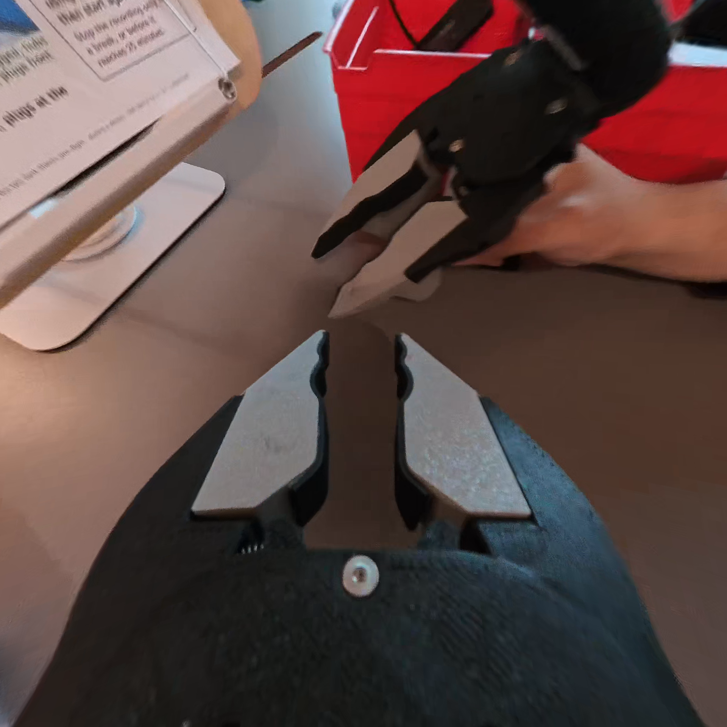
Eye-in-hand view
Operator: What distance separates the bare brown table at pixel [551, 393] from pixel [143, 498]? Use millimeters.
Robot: 219 millimeters.
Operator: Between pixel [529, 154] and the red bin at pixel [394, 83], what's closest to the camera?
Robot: Pixel [529, 154].
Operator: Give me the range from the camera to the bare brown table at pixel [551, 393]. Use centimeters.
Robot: 20.2 centimeters.
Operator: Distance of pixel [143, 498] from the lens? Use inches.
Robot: 2.6 inches.
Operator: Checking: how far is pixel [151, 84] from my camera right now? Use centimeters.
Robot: 19.1 centimeters.
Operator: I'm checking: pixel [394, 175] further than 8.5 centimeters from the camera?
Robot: Yes.
